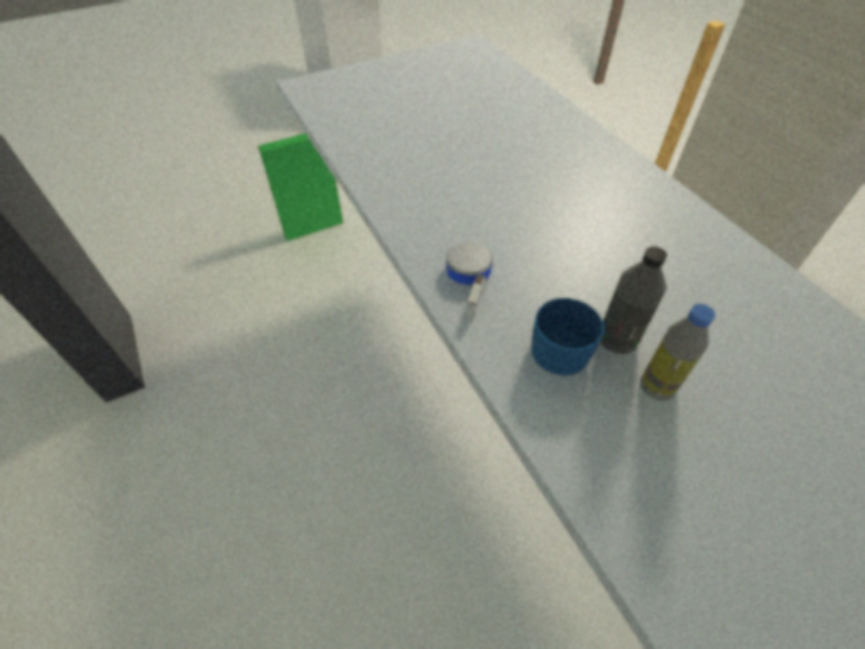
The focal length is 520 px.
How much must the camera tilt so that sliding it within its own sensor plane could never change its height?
39°
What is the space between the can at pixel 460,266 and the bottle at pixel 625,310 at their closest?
21.4 cm
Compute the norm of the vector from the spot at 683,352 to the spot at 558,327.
21.7 cm
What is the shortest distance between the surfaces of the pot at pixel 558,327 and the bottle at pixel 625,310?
1.9 cm
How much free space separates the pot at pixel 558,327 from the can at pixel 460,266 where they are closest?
14.1 cm
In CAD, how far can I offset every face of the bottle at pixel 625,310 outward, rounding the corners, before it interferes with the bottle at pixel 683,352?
4.0 cm
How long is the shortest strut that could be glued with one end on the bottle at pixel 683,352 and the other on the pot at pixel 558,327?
7.7 cm
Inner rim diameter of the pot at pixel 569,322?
9.8 cm
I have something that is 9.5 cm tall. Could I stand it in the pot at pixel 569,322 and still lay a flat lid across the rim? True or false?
False
